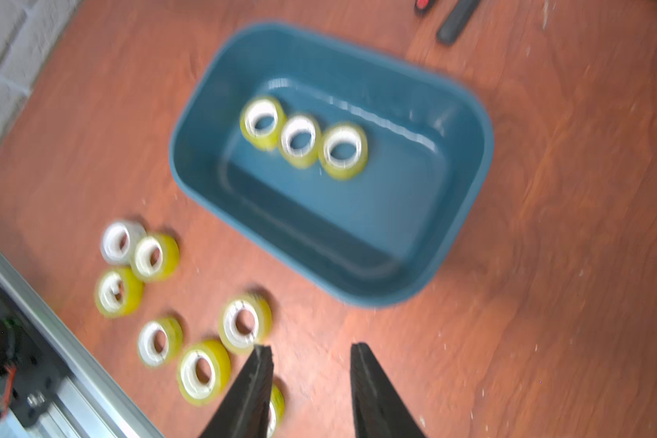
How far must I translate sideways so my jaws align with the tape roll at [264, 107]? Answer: 6 centimetres to the left.
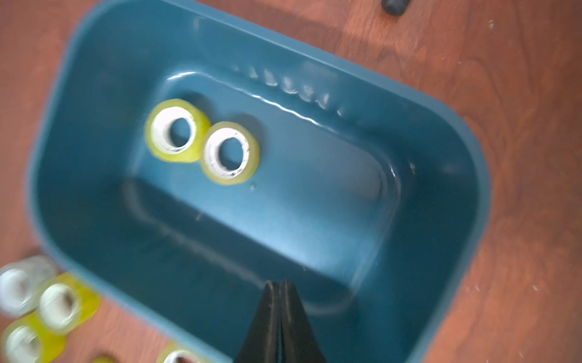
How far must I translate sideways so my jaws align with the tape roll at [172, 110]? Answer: 9 centimetres to the left.
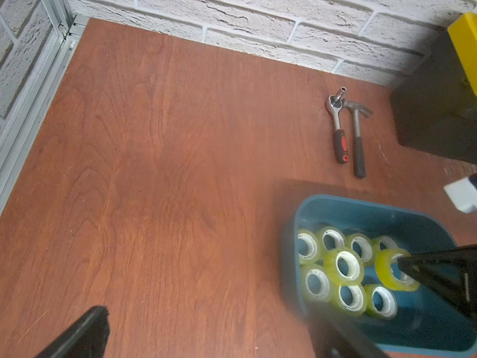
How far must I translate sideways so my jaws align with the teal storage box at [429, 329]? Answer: 31 centimetres to the right.
